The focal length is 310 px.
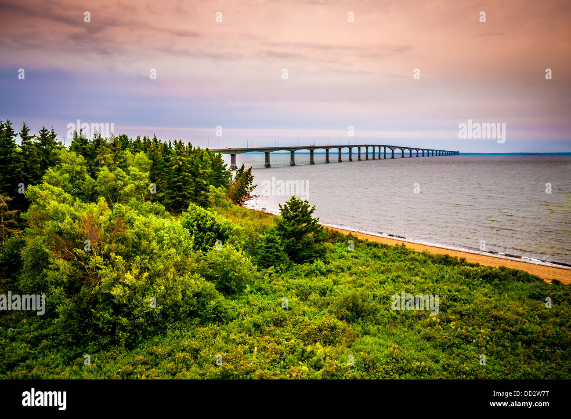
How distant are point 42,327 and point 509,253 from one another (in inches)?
1675

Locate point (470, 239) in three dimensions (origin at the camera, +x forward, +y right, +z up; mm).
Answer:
(40719, 24145, -3895)

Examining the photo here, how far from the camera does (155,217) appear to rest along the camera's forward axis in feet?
89.0

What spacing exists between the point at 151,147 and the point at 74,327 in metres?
53.1

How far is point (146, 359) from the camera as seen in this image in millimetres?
14523

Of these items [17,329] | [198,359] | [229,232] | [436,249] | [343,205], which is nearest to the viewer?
[198,359]

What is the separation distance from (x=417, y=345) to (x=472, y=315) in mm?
5525

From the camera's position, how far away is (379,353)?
1485 centimetres

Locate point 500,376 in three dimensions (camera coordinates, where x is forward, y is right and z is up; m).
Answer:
(13.27, 9.14, -7.09)

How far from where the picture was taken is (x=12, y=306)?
811 inches

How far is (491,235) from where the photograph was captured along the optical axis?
138 ft

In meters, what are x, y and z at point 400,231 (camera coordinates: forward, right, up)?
(46.44, 17.08, -3.20)

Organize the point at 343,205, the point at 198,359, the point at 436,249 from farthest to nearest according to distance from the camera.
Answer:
the point at 343,205 → the point at 436,249 → the point at 198,359

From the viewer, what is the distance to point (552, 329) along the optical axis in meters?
16.7

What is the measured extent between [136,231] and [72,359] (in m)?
6.94

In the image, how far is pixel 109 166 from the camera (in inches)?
1923

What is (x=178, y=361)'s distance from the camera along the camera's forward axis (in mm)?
14375

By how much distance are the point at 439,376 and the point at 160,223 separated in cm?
2006

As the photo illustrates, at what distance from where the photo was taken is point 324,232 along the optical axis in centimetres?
3216

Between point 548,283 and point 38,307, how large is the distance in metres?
37.2

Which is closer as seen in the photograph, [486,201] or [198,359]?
[198,359]

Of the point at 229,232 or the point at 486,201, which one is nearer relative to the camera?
the point at 229,232

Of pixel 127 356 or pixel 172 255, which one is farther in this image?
pixel 172 255
